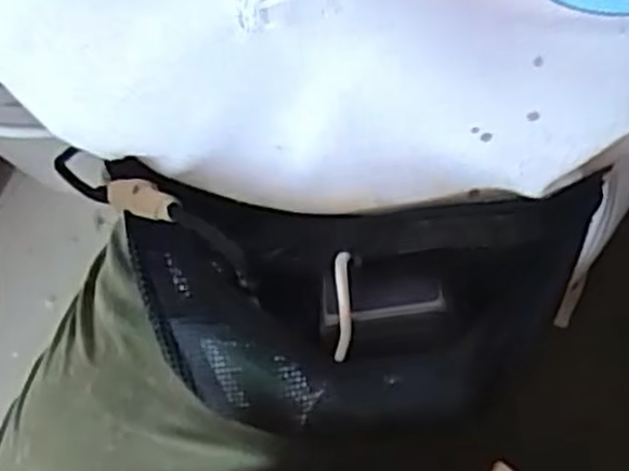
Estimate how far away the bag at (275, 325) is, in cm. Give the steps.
Endpoints: (109, 178), (601, 192)
Actual span ~ 22.8 cm
Apparent span = sqrt((601 - 109)**2 + (192 - 178)**2) = 492 px
Focal length ~ 790 px
Distance = focal length * actual span / apparent span = 790 * 22.8 / 492 = 36.6 cm
